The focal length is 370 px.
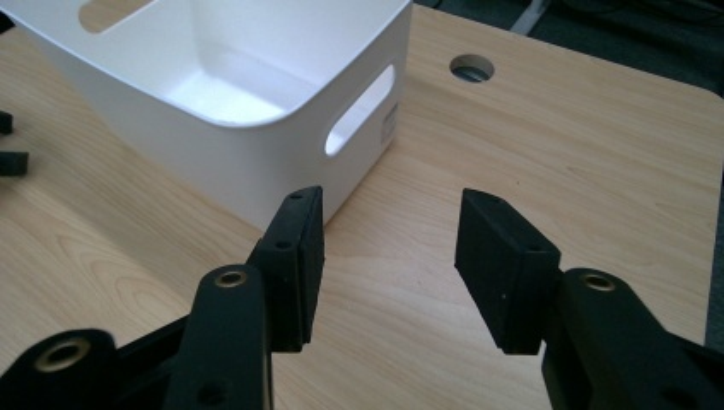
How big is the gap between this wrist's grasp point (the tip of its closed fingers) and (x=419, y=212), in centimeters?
21.0

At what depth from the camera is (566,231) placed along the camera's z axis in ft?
1.007

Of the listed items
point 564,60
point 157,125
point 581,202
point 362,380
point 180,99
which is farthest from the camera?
point 564,60

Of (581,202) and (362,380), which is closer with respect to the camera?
(362,380)

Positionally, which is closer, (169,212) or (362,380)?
(362,380)

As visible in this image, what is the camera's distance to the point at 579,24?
4.852ft

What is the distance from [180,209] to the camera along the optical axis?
0.328 meters

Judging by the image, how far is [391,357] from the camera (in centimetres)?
25.9

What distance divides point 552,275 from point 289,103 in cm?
35.1

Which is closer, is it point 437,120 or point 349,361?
point 349,361

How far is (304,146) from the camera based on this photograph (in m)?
0.208

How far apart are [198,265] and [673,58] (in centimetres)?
176.7

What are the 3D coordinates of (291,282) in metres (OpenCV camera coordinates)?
(-0.014, 0.016, 0.075)

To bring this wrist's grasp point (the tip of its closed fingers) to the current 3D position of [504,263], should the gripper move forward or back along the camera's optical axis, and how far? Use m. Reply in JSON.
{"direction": "back", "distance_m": 0.034}

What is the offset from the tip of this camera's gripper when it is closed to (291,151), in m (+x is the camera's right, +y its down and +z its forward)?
(-0.047, -0.036, 0.090)

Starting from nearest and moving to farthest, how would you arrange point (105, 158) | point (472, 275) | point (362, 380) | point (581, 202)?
point (472, 275), point (362, 380), point (581, 202), point (105, 158)

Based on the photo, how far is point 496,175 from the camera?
338 millimetres

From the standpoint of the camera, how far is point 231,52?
414 mm

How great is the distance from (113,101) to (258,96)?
0.545 ft

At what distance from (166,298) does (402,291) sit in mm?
182

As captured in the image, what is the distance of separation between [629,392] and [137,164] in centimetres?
40.2

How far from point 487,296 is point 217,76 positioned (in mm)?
406

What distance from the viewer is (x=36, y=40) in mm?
231

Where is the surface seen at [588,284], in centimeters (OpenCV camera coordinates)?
(4.2, 1.5, 6.9)

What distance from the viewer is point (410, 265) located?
29.4cm

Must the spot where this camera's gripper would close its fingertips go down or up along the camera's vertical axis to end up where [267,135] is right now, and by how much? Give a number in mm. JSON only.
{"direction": "up", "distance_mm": 41}

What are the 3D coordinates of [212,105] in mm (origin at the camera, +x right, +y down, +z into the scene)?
(-155, -104, 386)
